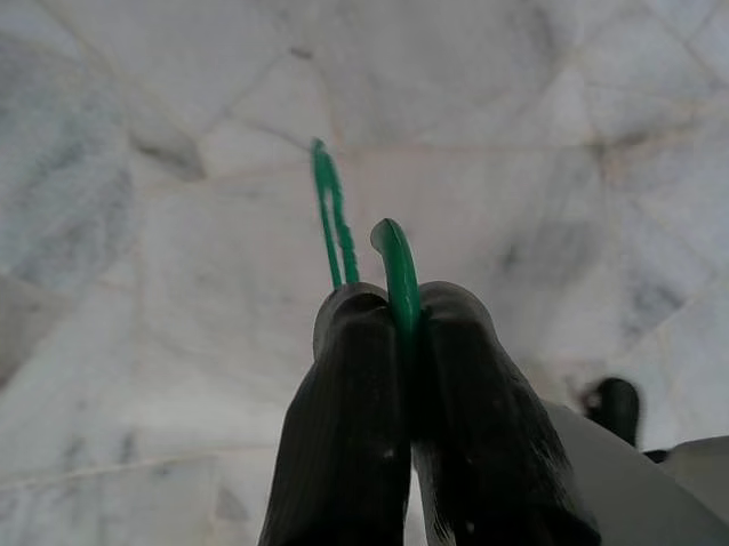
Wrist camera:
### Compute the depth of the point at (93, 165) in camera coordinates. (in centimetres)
Looks like 64.5 cm.

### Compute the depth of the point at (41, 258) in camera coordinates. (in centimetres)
Looks like 63.1 cm.

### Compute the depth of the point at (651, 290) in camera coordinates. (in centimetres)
Looks like 68.0 cm.

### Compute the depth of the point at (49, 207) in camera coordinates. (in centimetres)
Looks like 63.8 cm.

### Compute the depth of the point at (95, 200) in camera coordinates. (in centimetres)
Looks like 64.3 cm.

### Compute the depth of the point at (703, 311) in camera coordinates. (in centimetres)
Looks like 68.1 cm.

